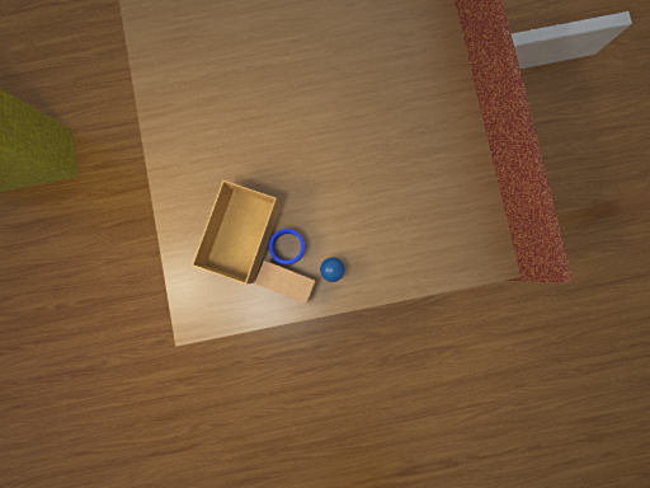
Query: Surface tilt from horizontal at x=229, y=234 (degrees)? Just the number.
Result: 0
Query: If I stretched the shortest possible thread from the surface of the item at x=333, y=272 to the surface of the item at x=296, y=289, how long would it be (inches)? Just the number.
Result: 0.8
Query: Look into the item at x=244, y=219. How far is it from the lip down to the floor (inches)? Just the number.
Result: 4.0
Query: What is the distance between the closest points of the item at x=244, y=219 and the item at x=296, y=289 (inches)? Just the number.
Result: 0.5
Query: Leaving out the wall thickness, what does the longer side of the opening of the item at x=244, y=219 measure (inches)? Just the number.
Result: 8.7
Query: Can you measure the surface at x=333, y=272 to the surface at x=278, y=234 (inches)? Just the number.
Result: 6.9
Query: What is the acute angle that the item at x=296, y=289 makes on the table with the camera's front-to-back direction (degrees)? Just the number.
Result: 66
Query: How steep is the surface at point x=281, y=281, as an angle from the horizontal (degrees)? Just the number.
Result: 0
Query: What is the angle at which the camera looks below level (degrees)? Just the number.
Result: 85
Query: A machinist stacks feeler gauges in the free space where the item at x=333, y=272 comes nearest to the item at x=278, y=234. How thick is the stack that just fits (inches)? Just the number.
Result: 2.2
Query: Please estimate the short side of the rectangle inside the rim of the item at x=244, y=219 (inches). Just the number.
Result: 5.4
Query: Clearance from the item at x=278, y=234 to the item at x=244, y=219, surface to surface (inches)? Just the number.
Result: 0.4
